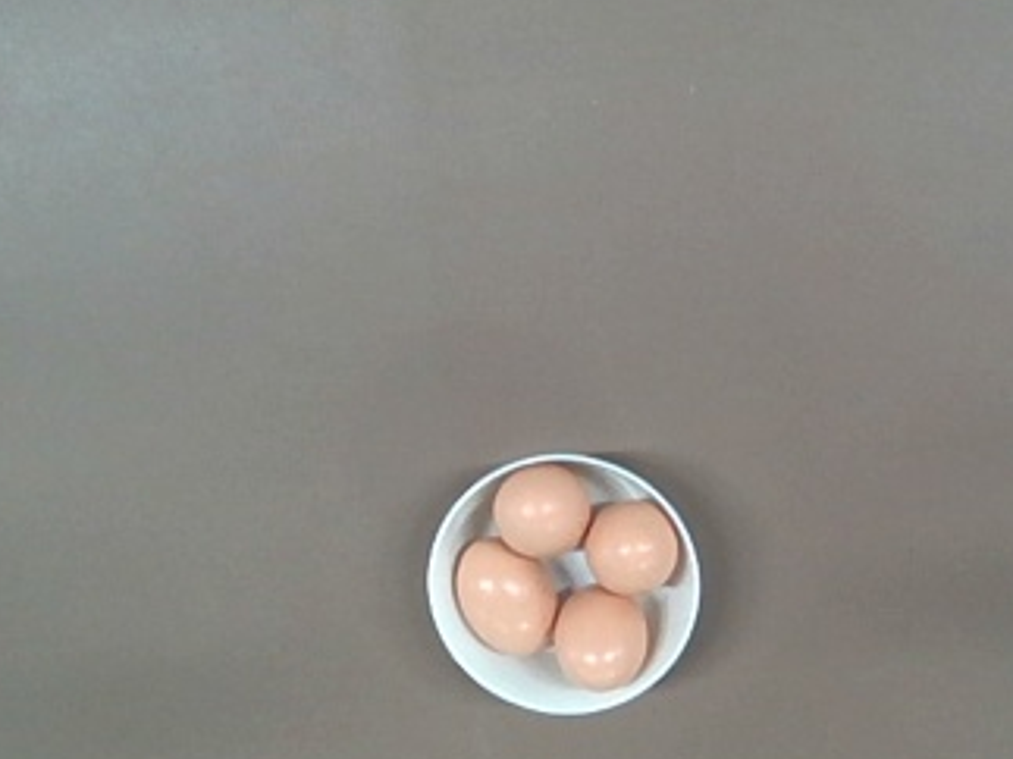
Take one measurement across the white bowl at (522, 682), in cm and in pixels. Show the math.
Physical span ≈ 12.0 cm
Opposite edges: (428, 584), (697, 584)
Span in pixels = 697 − 428 = 269 px
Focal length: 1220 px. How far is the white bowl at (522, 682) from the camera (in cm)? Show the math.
Depth = focal length × physical span ÷ span in pixels = 1220 × 12.0 ÷ 269 = 54.4 cm
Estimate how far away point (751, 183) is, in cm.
54.3
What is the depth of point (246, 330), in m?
0.558
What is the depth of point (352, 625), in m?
0.584
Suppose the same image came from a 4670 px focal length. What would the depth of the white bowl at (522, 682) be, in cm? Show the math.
Depth = focal length × physical span ÷ span in pixels = 4670 × 12.0 ÷ 269 = 208.3 cm
